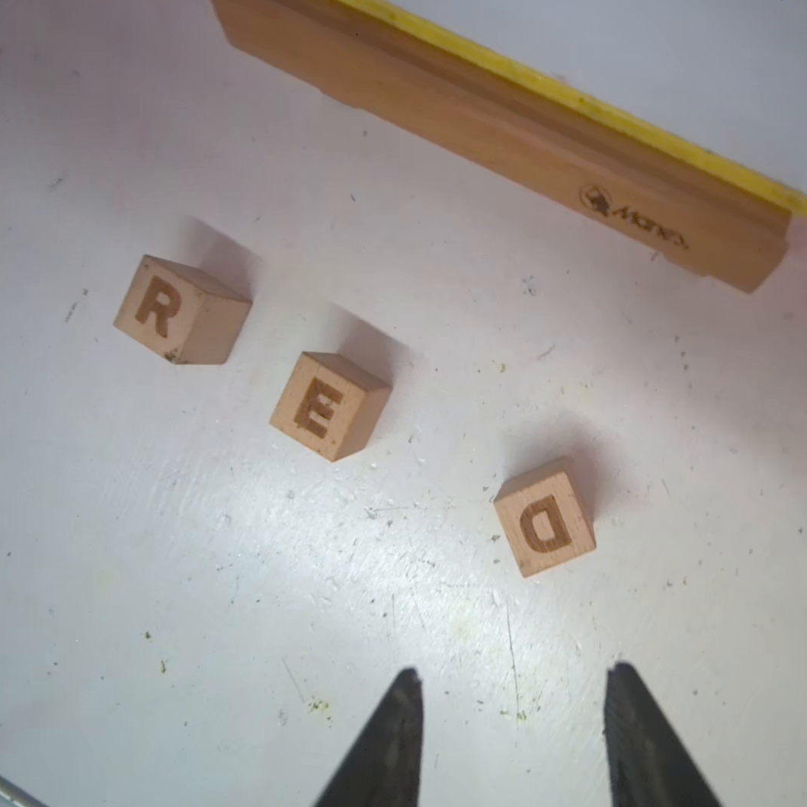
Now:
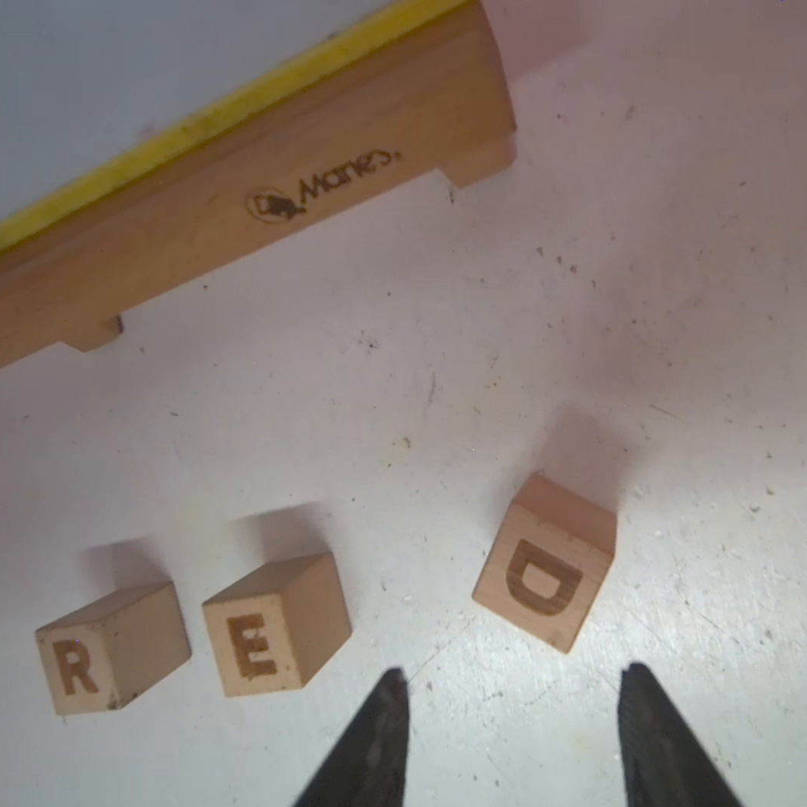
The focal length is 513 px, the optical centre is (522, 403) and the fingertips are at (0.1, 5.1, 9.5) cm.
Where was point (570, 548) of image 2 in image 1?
[576, 524]
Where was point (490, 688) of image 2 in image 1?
[429, 556]
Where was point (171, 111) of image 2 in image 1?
[585, 84]
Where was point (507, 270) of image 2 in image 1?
[648, 329]
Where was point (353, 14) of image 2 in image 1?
[731, 154]
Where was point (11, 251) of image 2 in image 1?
[392, 30]
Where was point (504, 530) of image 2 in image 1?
[539, 480]
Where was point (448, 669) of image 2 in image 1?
[411, 523]
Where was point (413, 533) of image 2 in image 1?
[459, 424]
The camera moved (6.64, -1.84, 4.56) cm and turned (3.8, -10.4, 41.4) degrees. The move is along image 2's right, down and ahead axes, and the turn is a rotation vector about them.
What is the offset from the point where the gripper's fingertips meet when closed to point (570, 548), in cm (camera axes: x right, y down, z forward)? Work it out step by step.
Match in image 1: (576, 524)
Lens distortion: small
Corrected for the turn = (576, 524) rotated by (-3.8, 10.4, -41.4) degrees = (751, 460)
Disparity in x = 751 - 570 = 181 px
Pixels from centre = 751 - 522 = 229 px
Depth = (focal length * move right - pixels from centre * move ahead) / disparity = (513 * 6.64 - 229 * 4.56) / 181 = (3406.32 - 1044.24) / 181 = 2362.08 / 181 = 13.1 cm
Right of the camera ~ 1.2 cm
Down from the camera ~ 3.5 cm
Offset = (right, down, depth) - fingertips = (1.2, 3.5, 13.1) - (0.1, 5.1, 9.5) = (1.1, -1.6, 3.6) cm
Between the fingers? no
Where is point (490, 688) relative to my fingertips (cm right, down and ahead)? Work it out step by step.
Match in image 1: (429, 556)
Lens distortion: small
Corrected for the turn = (429, 556) rotated by (-3.8, 10.4, -41.4) degrees = (653, 583)
Disparity in x = 653 - 490 = 163 px
Pixels from centre = 653 - 522 = 131 px
Depth = (focal length * move right - pixels from centre * move ahead) / disparity = (513 * 6.64 - 131 * 4.56) / 163 = (3406.32 - 597.36) / 163 = 2808.96 / 163 = 17.2 cm
Right of the camera ~ -1.1 cm
Down from the camera ~ 8.9 cm
Offset = (right, down, depth) - fingertips = (-1.1, 8.9, 17.2) - (0.1, 5.1, 9.5) = (-1.2, 3.8, 7.7) cm
Between the fingers? no
